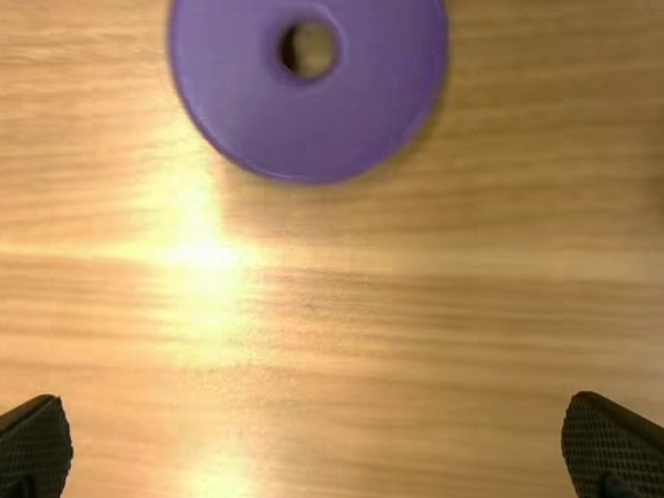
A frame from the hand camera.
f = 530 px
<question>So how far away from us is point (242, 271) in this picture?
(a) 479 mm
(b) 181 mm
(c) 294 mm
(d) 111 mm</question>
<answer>b</answer>
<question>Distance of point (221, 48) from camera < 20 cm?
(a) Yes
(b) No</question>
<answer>a</answer>
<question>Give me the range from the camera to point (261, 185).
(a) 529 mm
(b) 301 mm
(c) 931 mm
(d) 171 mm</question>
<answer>d</answer>
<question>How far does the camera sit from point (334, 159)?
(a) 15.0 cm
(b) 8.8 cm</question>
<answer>a</answer>
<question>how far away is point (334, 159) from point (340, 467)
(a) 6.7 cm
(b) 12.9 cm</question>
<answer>b</answer>
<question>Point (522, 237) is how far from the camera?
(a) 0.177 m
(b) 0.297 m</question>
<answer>a</answer>
